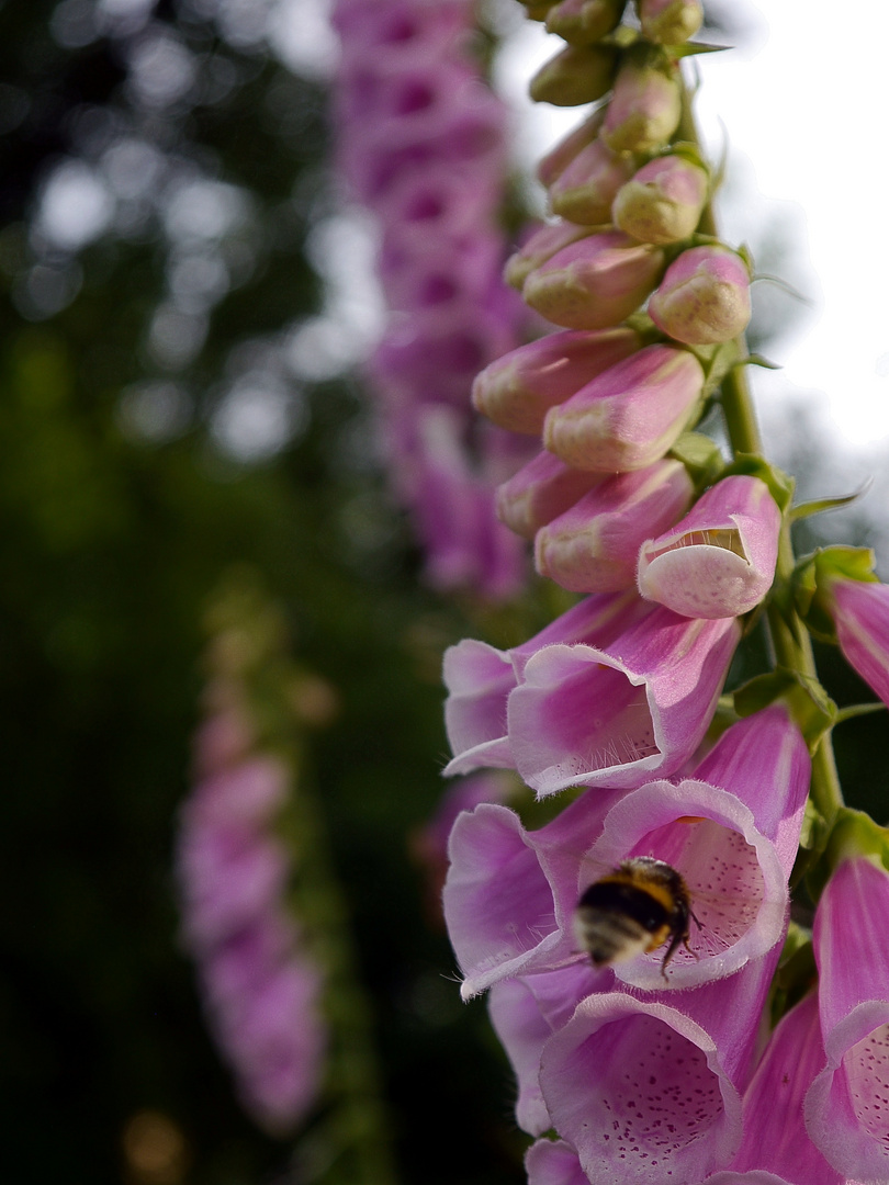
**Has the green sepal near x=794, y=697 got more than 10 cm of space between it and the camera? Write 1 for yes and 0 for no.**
1

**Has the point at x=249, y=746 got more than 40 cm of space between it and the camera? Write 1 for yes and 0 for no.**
1

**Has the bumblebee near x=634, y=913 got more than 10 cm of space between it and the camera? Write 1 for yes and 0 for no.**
1

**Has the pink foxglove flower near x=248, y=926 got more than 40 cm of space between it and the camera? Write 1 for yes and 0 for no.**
1

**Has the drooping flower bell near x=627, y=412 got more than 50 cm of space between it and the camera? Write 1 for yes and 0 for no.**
0

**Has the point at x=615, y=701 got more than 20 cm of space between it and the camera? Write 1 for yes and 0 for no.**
1

